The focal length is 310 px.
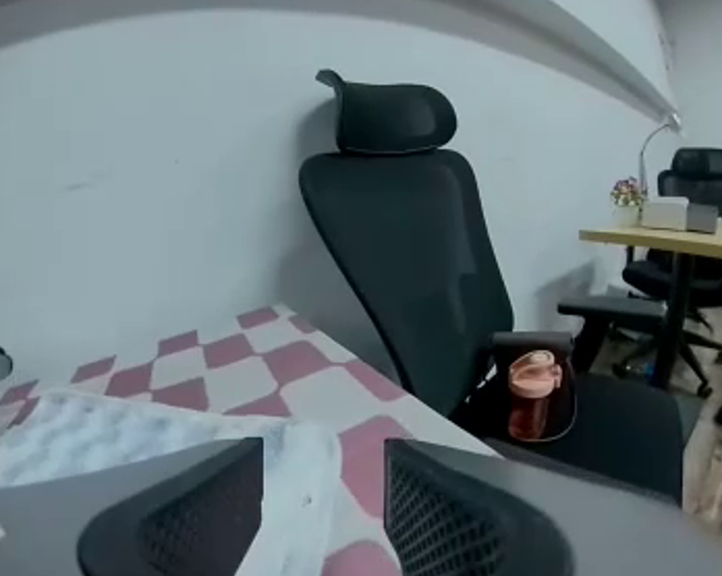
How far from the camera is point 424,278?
552mm

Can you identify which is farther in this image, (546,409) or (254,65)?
(546,409)

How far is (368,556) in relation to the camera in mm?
139

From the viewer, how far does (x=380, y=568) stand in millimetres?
131

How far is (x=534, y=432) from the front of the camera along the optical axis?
564 mm

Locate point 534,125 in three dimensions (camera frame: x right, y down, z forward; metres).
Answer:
(0.627, -0.572, 0.989)

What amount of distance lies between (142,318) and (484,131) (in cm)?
98.6

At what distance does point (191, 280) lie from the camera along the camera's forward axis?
508 millimetres

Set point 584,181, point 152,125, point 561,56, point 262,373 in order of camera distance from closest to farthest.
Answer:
point 262,373 → point 152,125 → point 561,56 → point 584,181

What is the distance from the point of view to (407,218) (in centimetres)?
55.4

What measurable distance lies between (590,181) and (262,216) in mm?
1548

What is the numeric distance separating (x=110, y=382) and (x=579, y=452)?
79.0 cm

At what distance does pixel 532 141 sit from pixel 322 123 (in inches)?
31.92

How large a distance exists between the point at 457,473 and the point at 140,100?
24.74 inches

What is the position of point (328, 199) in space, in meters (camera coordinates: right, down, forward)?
(-0.045, -0.128, 0.439)

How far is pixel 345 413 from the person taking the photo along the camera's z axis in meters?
0.257

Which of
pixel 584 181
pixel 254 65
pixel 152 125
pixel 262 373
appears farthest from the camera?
pixel 584 181

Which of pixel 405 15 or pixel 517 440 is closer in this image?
pixel 517 440

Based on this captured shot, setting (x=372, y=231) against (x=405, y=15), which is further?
(x=405, y=15)

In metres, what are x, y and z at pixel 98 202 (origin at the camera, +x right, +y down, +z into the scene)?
(-0.427, -0.146, 0.397)

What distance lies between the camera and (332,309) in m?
0.680

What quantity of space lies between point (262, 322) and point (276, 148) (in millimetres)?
332

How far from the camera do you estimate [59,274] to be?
0.378 meters
